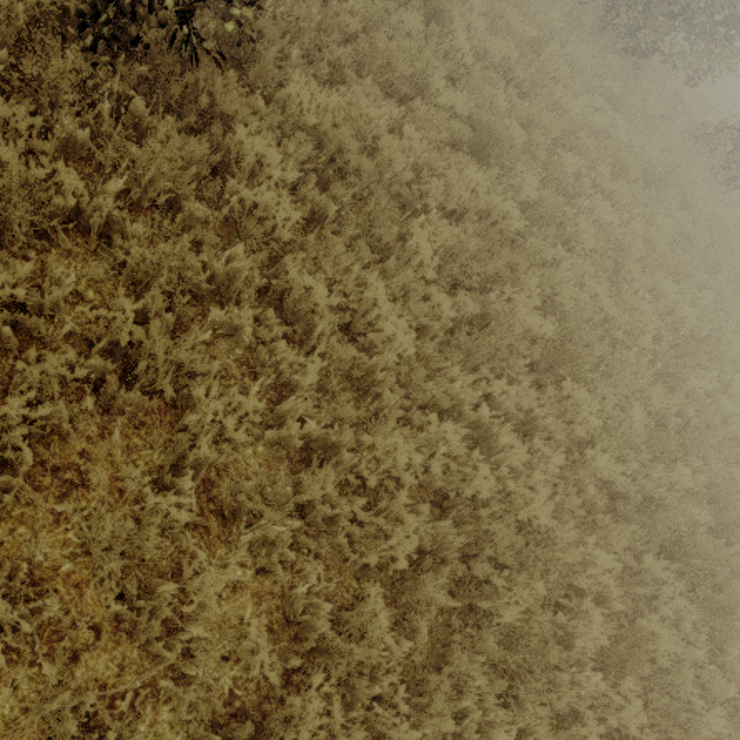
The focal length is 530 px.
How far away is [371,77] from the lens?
7145 millimetres

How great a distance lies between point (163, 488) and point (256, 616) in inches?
43.9

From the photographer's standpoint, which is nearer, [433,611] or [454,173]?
[433,611]

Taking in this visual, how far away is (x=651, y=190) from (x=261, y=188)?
37.1 feet

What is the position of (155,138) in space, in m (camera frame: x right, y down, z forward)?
(-1.70, -1.80, 4.17)

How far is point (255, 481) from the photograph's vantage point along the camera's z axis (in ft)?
13.2

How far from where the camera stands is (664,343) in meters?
9.04

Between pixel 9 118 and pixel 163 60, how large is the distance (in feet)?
4.49

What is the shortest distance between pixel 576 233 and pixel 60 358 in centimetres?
817

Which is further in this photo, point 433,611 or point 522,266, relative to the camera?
point 522,266

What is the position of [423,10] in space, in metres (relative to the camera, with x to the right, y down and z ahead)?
(0.81, -5.75, 9.07)

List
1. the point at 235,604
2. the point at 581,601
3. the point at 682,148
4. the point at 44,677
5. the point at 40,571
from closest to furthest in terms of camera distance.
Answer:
1. the point at 44,677
2. the point at 40,571
3. the point at 235,604
4. the point at 581,601
5. the point at 682,148

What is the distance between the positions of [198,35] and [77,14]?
893 millimetres

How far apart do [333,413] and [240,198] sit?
84.8 inches

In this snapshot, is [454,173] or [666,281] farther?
[666,281]

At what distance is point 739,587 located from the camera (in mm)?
7319

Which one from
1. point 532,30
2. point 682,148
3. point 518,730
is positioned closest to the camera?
point 518,730

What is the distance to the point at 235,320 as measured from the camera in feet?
14.0

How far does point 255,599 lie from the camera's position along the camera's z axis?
363cm

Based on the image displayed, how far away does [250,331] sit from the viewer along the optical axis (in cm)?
421

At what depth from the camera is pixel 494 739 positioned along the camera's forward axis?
408 cm

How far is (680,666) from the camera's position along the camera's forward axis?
5.75 metres

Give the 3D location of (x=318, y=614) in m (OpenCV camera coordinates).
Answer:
(-0.38, 1.75, 3.67)
